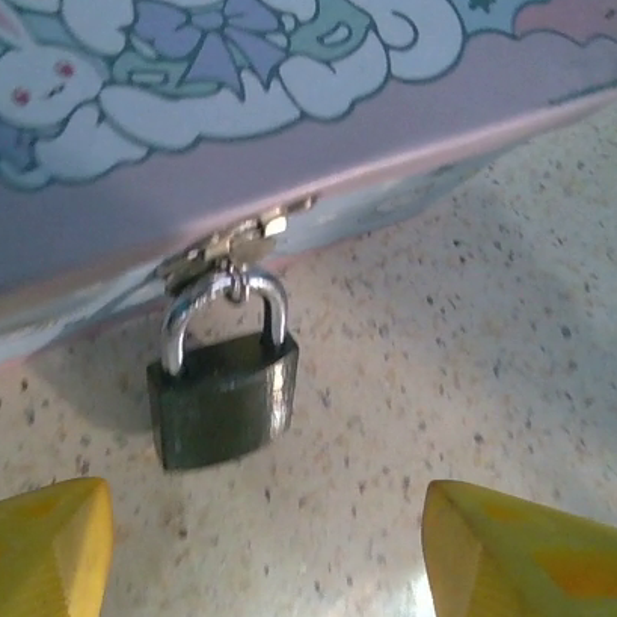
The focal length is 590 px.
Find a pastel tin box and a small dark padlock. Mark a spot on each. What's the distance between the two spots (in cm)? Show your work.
Pastel tin box: at (18, 116), depth ~ 7.0 cm
Small dark padlock: at (222, 395), depth ~ 11.7 cm
Offset across the image ~ 4.7 cm
Depth offset = 11.7 - 7.0 = 4.7 cm
Distance = sqrt(offset across the image**2 + depth offset**2) = sqrt(4.7**2 + 4.7**2) = 6.6 cm
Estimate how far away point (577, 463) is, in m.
0.169
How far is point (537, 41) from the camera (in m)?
0.097
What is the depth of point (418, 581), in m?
0.148
